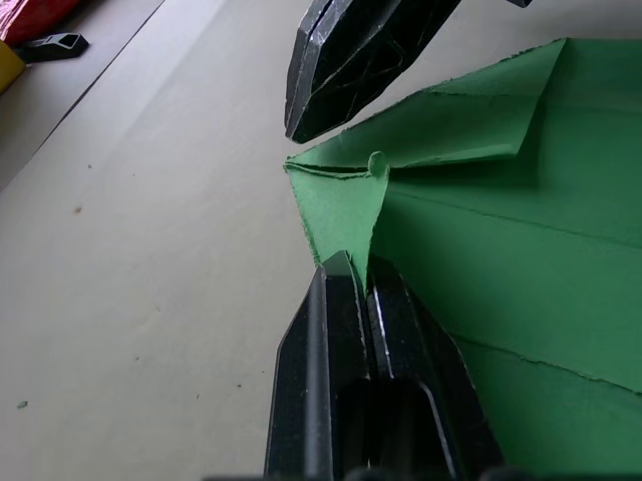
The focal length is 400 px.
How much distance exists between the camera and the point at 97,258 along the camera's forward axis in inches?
6.09

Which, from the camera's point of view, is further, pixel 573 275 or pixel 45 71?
pixel 45 71

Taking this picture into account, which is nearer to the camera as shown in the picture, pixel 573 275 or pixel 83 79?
pixel 573 275

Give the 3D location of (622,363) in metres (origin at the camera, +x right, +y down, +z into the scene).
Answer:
(0.061, 0.025, 0.079)

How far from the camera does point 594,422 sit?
75mm

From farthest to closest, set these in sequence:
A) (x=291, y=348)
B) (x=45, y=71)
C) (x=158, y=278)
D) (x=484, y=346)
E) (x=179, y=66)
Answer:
(x=45, y=71) → (x=179, y=66) → (x=158, y=278) → (x=484, y=346) → (x=291, y=348)

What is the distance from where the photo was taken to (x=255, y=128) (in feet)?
0.534

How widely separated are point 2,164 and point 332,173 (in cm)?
22.8

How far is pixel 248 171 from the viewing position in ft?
0.491

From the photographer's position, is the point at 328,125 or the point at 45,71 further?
the point at 45,71

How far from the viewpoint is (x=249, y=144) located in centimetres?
15.9

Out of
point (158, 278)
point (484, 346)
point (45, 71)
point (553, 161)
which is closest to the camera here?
point (484, 346)

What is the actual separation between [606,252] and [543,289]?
1.7cm

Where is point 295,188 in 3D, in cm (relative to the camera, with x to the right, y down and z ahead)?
(-0.9, -1.7, 13.1)

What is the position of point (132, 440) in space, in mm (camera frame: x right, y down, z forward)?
(-52, 56, 107)

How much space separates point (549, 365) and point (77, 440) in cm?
12.7

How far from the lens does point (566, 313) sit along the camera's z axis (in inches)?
3.42

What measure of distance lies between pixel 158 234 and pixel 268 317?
0.063 metres

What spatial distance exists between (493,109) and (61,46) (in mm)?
287

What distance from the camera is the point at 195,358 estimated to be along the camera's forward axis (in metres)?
0.114

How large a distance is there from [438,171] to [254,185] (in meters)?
0.066

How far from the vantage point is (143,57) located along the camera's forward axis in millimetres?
249

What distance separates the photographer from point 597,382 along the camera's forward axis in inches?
3.08
